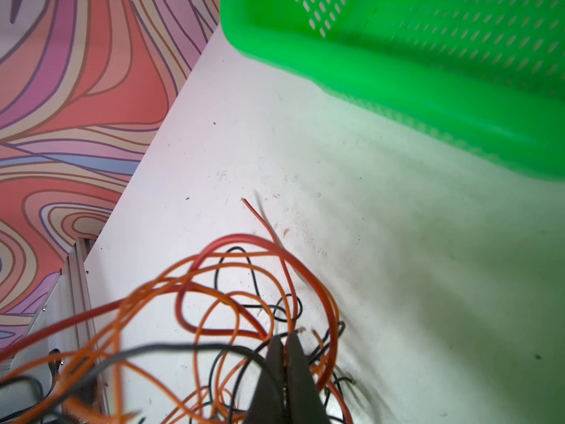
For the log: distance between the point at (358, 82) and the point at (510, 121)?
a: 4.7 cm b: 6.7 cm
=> a
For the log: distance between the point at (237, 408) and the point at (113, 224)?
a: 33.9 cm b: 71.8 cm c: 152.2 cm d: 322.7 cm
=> a
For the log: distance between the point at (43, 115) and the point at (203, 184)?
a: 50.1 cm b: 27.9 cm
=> b
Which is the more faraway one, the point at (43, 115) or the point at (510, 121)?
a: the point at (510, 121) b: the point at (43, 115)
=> b
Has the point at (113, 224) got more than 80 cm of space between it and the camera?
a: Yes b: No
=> b
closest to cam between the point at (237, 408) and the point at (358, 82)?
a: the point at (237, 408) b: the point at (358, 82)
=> b
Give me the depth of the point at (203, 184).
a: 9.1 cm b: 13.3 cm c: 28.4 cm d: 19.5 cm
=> c
